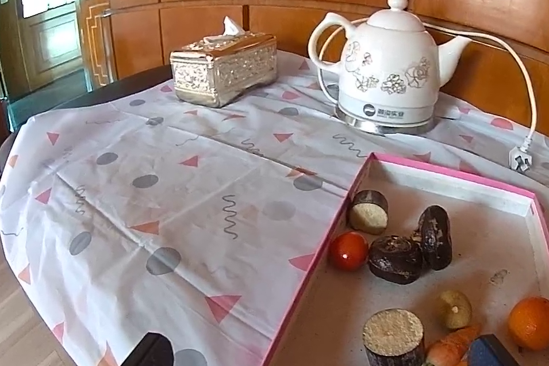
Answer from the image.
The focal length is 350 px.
[request] Which has the larger depth value, the white electric kettle at column 388, row 72 or the tomato at column 348, row 249?
[reply] white electric kettle
[request] What distance separates the shallow pink-rimmed tray at column 547, row 244 from the camera in cm? Number only.
[reply] 26.5
[request] depth check: the loose plug at column 520, row 160 vs the silver tissue box at column 223, row 67, which is farther
[reply] silver tissue box
[request] How much is the width of the tomato at column 348, row 249 in cm? Number only.
[reply] 2.9
[request] Need depth of the small carrot at column 451, row 345 from the camera. [cm] Number only.
[reply] 19.6
